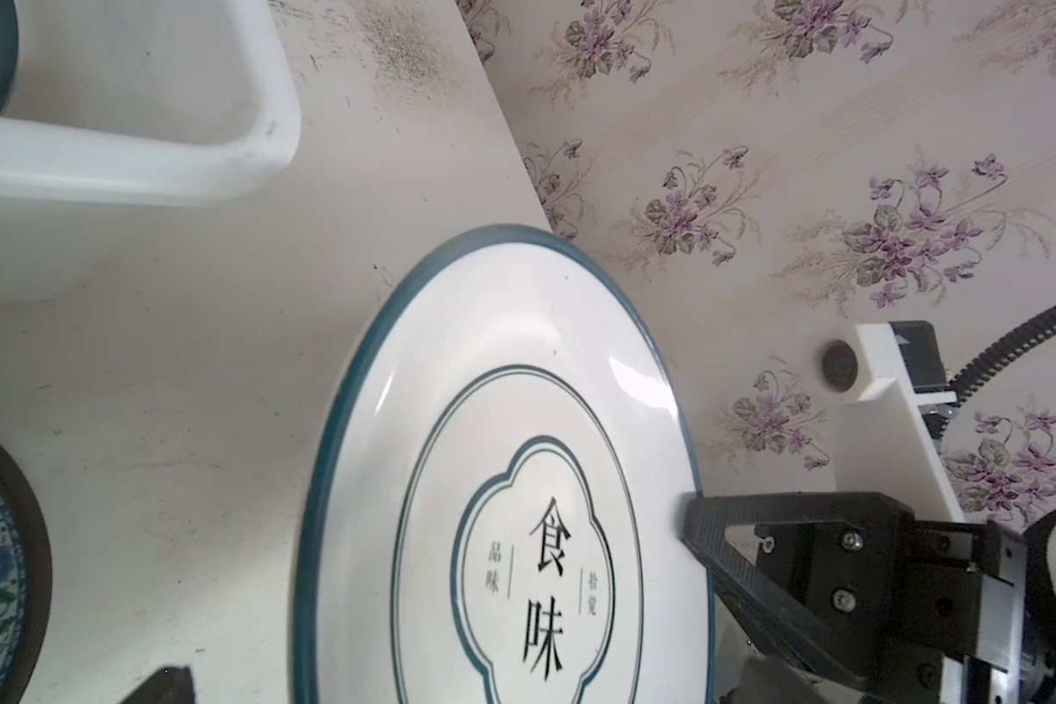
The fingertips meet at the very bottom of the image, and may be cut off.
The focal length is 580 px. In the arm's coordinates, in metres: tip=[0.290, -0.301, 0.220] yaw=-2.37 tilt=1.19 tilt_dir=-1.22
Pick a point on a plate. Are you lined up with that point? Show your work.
Plate: pixel (507, 569)
Spot straight below the gripper: (359, 699)
Error right in the image ≈ 0.052 m
Error up in the image ≈ 0.033 m
Image right, in the arm's axes = (cos(yaw), sin(yaw)) = (cos(-2.37), sin(-2.37)) = (-0.717, -0.697)
Image up, in the arm's axes = (-sin(yaw), cos(yaw)) = (0.697, -0.717)
Move = error right · image right + error up · image up = 0.052 · (-0.717, -0.697) + 0.033 · (0.697, -0.717) = (-0.014, -0.060) m
Target = tip + move = (0.290, -0.301) + (-0.014, -0.060) = (0.276, -0.361) m
Distance to move = √((-0.014)² + (-0.060)²) = 0.062 m
Lined up (within 0.02 m)? 0.062 ≥ 0.02, so no
